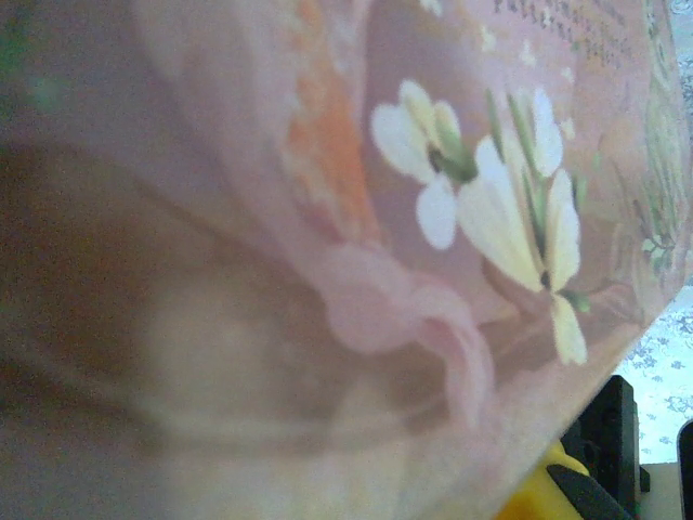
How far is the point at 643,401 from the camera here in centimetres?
59.8

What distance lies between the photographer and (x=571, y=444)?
145 millimetres

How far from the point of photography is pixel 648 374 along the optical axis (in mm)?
586

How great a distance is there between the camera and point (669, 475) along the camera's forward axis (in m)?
0.142

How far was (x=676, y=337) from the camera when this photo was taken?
554mm
